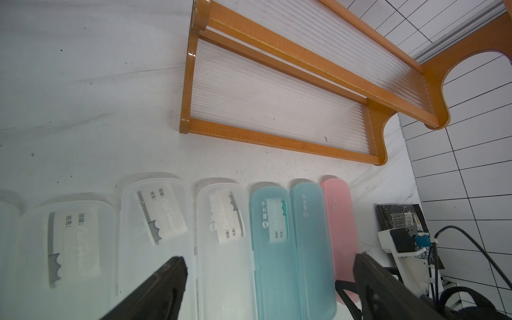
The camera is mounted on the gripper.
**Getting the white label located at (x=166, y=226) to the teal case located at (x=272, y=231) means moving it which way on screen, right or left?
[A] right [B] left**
A

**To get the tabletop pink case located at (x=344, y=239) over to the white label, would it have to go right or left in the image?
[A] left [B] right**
A

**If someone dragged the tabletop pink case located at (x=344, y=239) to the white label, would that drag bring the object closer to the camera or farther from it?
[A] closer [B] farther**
A

